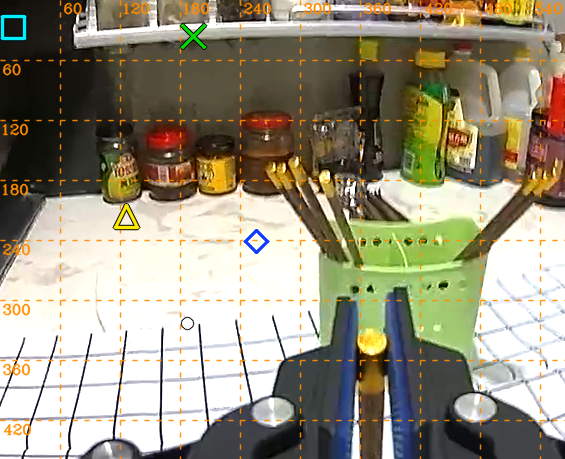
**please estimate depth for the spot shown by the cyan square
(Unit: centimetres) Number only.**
72.4

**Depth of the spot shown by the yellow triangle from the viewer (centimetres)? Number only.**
80.7

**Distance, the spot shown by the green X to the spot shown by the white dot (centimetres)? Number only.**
40.1

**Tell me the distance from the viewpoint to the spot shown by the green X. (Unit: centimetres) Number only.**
69.0

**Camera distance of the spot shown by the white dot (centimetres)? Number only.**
54.5

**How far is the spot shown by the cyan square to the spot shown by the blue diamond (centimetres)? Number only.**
54.4

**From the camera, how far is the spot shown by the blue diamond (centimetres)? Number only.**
72.0

